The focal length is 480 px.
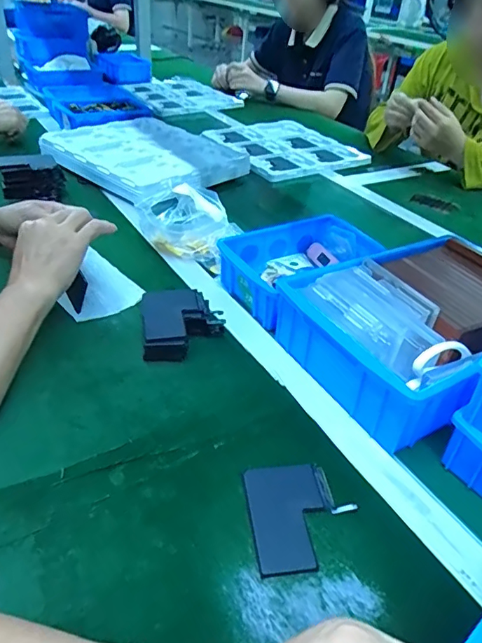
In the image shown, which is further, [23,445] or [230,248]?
[230,248]

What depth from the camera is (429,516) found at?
398 mm

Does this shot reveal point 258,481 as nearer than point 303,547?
No

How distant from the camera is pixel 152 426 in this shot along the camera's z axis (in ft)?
1.48

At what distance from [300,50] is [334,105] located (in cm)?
37.2

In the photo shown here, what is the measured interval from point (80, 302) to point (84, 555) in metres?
0.31

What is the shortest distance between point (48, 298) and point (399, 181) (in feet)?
2.82

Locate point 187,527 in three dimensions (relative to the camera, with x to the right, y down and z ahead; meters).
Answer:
(-0.041, 0.158, 0.370)

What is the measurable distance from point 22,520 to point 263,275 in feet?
1.33

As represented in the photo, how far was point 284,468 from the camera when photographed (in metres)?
0.42

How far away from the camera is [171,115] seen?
1.38 meters

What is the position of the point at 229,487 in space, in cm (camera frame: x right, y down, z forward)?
(-1.0, 13.7, 39.9)

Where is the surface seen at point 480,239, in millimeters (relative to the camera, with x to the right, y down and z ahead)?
(438, -151, 884)

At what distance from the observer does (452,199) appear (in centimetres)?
99.6

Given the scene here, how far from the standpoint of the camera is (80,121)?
3.734 feet

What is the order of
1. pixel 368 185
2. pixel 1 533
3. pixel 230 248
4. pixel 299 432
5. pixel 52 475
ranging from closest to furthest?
1. pixel 1 533
2. pixel 52 475
3. pixel 299 432
4. pixel 230 248
5. pixel 368 185

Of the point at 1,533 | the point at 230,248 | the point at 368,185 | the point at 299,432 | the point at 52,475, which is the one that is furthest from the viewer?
the point at 368,185

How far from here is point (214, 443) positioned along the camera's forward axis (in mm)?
437

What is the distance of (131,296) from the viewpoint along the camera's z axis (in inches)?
24.42

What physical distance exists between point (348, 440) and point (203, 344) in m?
0.20

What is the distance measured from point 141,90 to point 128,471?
1464 millimetres

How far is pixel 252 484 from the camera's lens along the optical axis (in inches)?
15.83

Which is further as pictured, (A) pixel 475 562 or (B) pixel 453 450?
(B) pixel 453 450
